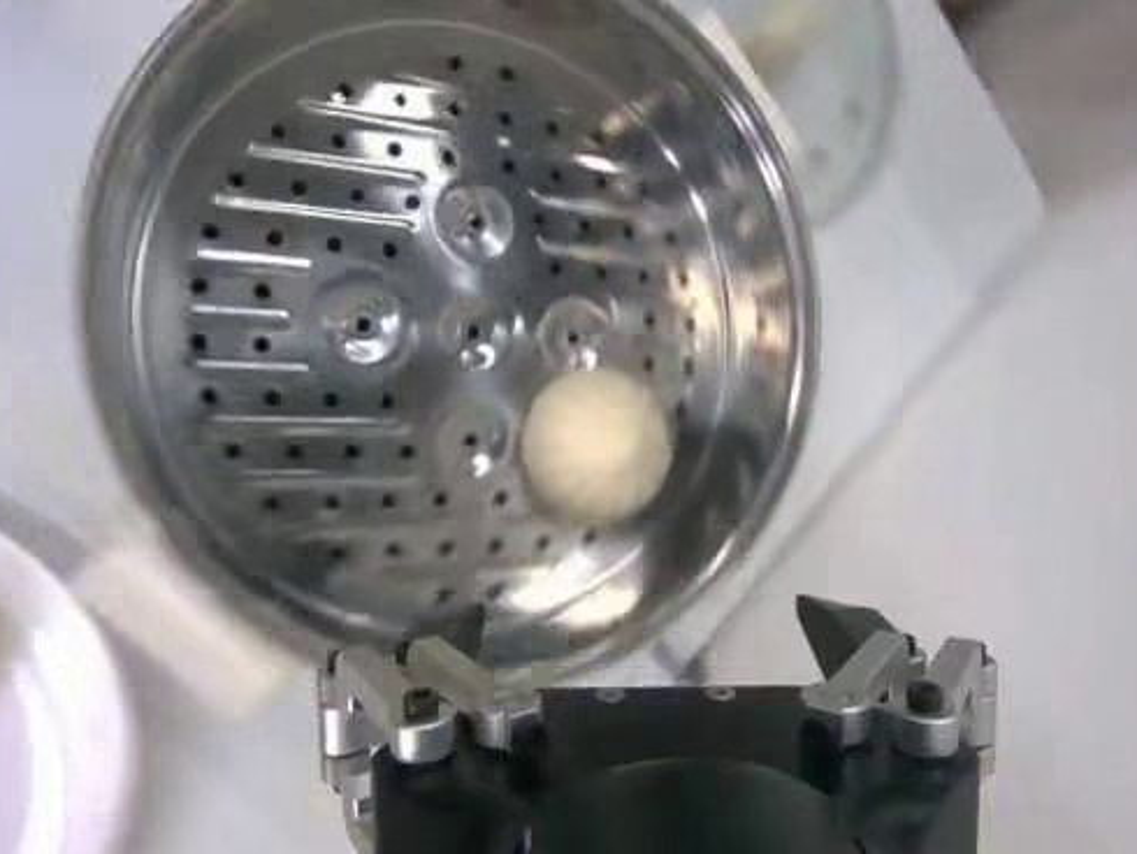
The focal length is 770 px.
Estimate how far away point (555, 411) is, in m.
0.368
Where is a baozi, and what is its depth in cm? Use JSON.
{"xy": [597, 442], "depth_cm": 35.8}
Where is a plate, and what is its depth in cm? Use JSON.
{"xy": [3, 718], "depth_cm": 40.9}
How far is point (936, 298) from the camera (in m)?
0.682
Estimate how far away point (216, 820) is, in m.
0.461
